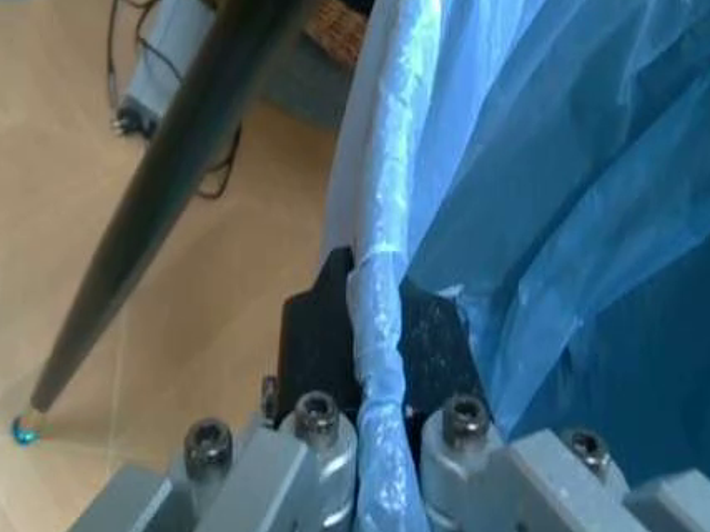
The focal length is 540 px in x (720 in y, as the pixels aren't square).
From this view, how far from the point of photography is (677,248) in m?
0.233

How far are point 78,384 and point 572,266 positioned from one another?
29.59 inches

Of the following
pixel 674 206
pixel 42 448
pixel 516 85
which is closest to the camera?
pixel 516 85

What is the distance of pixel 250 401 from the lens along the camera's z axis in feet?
3.108

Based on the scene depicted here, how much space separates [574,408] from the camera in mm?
276

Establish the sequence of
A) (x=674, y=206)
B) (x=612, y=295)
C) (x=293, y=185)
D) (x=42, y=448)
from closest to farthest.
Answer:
(x=674, y=206), (x=612, y=295), (x=42, y=448), (x=293, y=185)

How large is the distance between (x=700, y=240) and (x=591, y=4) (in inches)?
3.53

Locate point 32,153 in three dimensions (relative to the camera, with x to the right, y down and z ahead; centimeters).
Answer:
(-52.7, -13.8, 84.8)

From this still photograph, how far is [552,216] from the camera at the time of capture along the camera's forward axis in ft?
0.808

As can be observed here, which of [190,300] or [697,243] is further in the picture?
[190,300]

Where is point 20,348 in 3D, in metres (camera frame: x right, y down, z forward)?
(-0.490, 0.091, 0.755)

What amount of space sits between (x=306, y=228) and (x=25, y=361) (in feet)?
1.860

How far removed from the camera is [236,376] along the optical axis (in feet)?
3.102

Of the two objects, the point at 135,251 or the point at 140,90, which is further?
the point at 140,90

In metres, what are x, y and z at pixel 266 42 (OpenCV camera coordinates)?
(-0.056, -0.105, 0.340)

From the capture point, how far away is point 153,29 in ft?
3.330

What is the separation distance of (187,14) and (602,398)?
101.8 cm

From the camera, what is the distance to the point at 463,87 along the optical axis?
171mm

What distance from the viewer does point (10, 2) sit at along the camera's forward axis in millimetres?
904

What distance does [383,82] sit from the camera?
0.125 meters

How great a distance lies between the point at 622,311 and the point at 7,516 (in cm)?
76.1

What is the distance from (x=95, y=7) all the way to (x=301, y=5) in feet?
2.823

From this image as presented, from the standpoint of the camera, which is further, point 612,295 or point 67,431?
point 67,431
